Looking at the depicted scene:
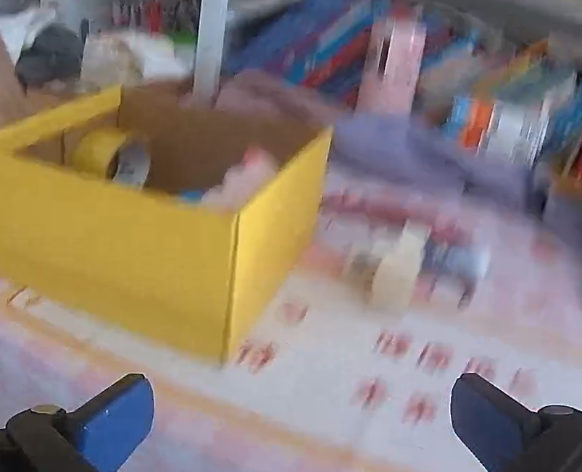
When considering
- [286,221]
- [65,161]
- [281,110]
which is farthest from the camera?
[281,110]

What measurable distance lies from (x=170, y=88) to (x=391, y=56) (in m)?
0.371

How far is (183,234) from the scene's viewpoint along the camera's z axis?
33.2 cm

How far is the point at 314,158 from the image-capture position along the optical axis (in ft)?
1.506

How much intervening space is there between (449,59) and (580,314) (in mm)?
470

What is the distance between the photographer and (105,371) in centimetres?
34.8

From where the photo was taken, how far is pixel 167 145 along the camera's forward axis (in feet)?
1.813

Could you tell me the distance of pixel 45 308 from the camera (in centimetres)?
39.5

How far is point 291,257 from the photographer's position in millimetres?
479

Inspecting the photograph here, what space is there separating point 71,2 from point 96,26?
0.276 feet

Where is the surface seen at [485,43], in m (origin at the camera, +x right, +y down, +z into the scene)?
(0.302, -0.303, 0.770)

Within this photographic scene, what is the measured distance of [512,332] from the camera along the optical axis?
0.455 meters

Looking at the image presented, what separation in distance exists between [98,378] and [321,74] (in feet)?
2.248

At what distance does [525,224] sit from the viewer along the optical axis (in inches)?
26.40

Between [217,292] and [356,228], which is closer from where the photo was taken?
[217,292]

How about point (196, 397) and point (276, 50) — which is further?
point (276, 50)

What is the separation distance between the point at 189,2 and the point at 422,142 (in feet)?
2.089

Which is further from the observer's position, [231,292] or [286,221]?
[286,221]

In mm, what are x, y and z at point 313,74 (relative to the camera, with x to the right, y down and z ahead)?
(37, -275, 895)

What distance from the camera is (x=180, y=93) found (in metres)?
0.901

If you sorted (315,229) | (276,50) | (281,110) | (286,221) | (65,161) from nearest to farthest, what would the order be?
1. (286,221)
2. (65,161)
3. (315,229)
4. (281,110)
5. (276,50)

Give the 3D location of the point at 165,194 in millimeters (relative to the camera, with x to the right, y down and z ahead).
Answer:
(-136, -46, 576)

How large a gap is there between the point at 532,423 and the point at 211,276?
0.269 metres
